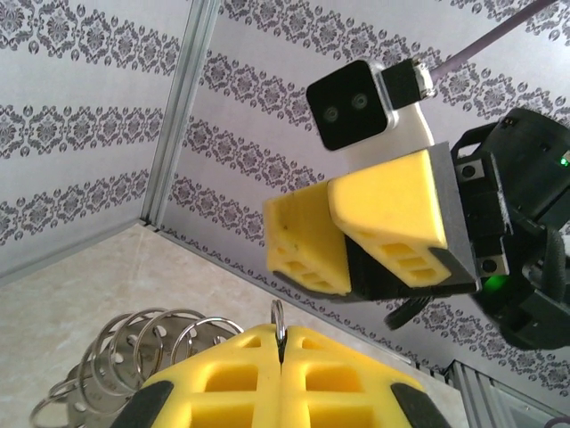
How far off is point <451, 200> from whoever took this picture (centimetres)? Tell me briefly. Close to 12.8 centimetres.
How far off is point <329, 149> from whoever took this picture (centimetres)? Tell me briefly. Close to 20.5 centimetres.
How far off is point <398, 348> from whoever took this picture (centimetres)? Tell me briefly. Close to 73.7 centimetres.
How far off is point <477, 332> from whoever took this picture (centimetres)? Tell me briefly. Close to 67.9 centimetres.
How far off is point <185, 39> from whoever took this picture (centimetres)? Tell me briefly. Close to 66.5 centimetres.
